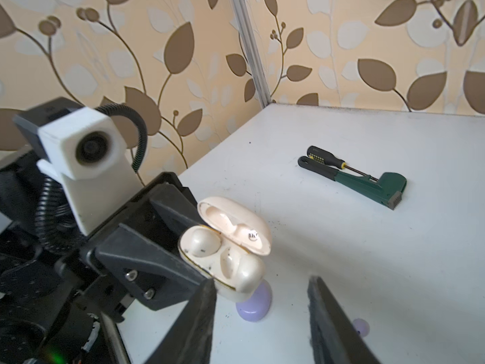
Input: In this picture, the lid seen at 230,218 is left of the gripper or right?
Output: left
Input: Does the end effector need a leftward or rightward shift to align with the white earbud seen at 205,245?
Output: left
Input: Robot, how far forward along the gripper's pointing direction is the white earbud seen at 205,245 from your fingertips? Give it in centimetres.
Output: 3.7 cm
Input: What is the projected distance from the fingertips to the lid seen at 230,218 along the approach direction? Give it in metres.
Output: 0.051 m
